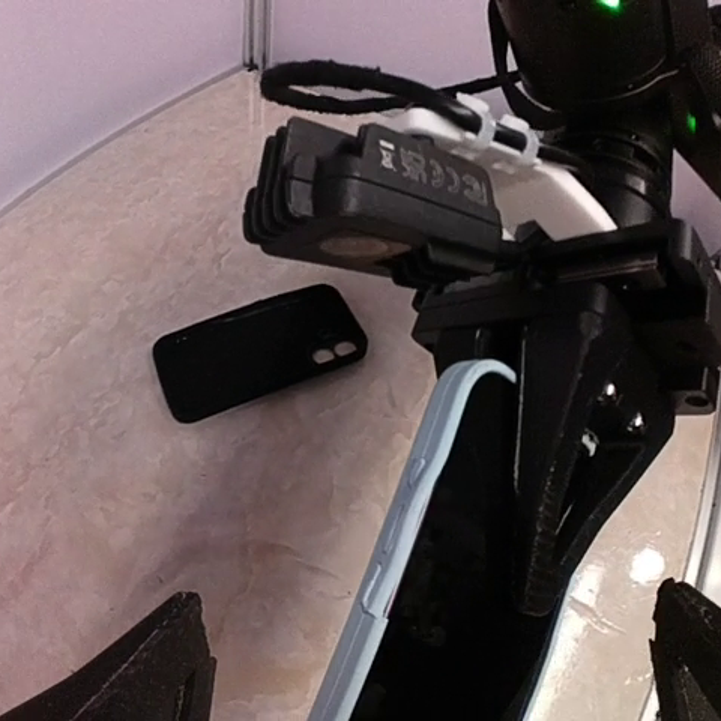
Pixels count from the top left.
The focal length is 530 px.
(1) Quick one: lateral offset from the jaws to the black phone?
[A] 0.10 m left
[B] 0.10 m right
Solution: [A]
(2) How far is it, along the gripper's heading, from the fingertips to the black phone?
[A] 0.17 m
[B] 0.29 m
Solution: [B]
